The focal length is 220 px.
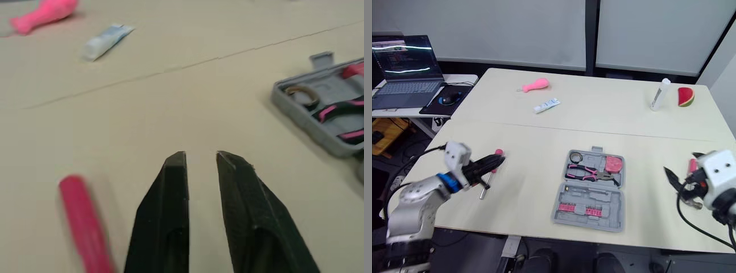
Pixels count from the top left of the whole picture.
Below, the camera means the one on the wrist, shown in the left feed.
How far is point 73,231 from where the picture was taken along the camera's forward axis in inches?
6.18

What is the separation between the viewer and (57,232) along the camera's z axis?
0.575 ft

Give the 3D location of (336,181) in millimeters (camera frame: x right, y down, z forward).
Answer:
(146, 43, 209)

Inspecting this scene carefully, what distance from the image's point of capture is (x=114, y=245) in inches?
6.59

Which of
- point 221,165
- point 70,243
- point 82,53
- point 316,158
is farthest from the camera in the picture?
point 82,53

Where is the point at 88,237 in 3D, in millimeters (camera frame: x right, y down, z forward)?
(-66, 70, 155)

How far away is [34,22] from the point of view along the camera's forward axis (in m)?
0.377

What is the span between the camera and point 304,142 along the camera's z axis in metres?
0.244

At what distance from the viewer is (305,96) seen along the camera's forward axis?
0.273 metres

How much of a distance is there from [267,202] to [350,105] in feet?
0.853

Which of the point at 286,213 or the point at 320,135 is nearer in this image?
the point at 286,213

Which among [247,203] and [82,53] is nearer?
[247,203]

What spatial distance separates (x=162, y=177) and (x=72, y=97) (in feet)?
0.897

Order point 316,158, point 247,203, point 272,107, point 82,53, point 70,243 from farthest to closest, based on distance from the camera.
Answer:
point 82,53
point 272,107
point 316,158
point 70,243
point 247,203

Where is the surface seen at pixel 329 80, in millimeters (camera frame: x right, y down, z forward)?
(205, -78, 307)

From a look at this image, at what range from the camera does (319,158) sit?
229 mm

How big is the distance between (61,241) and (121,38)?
1.156 feet

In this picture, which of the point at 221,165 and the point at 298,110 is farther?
the point at 298,110

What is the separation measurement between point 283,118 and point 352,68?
5.32 inches

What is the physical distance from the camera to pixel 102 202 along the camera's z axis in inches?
7.58

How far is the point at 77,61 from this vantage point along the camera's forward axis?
357mm
